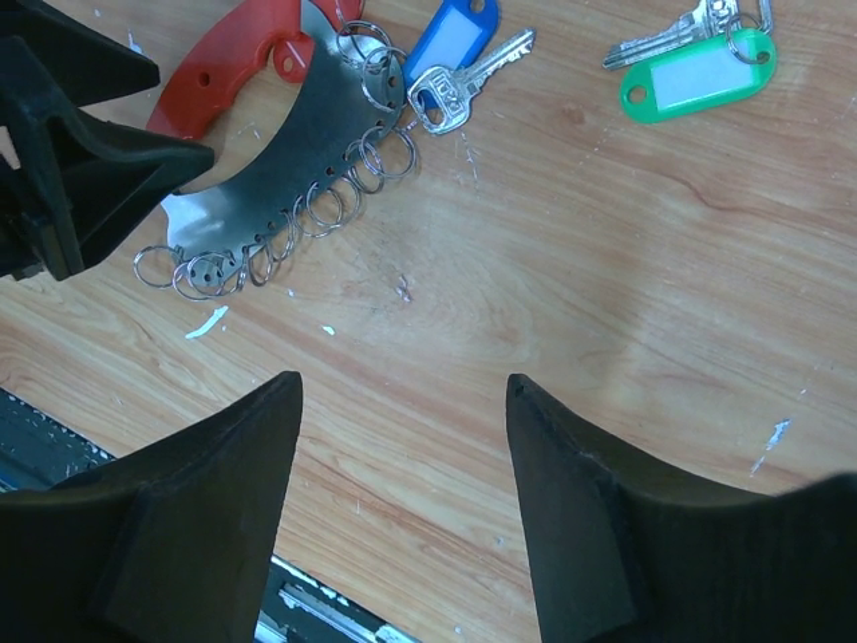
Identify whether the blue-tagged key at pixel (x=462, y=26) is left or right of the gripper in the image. right
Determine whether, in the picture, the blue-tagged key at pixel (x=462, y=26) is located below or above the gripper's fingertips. above
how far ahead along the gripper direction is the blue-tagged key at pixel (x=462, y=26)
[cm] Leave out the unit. 13
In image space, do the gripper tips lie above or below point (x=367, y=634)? above
